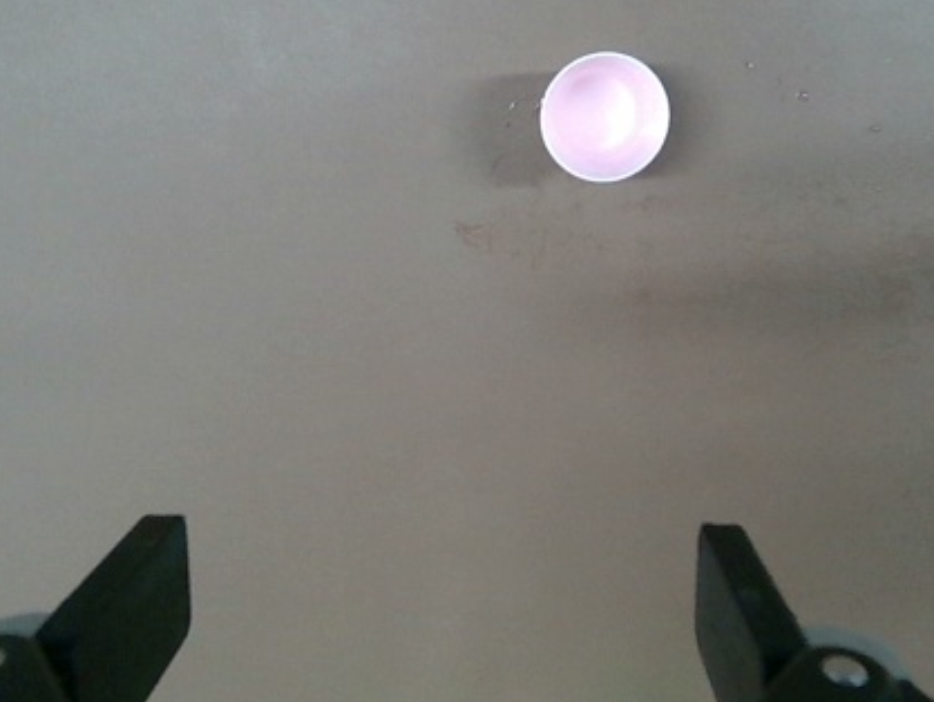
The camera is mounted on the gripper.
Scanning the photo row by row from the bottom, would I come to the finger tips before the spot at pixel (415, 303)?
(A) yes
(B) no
A
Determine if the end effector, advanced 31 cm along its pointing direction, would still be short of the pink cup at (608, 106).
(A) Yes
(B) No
A
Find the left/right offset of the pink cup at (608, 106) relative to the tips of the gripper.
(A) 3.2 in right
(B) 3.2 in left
A
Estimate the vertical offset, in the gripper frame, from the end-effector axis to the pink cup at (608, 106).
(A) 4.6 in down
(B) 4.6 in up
B
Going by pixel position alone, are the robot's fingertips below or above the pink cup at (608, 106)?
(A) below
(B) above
A
